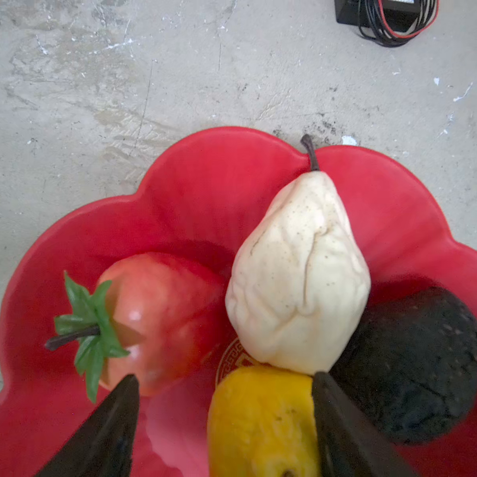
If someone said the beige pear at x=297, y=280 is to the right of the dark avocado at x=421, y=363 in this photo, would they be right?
no
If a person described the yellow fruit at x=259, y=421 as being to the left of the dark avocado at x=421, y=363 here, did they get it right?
yes
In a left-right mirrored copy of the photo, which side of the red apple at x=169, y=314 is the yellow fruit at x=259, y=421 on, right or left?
left
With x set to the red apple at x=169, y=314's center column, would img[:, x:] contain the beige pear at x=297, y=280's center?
yes
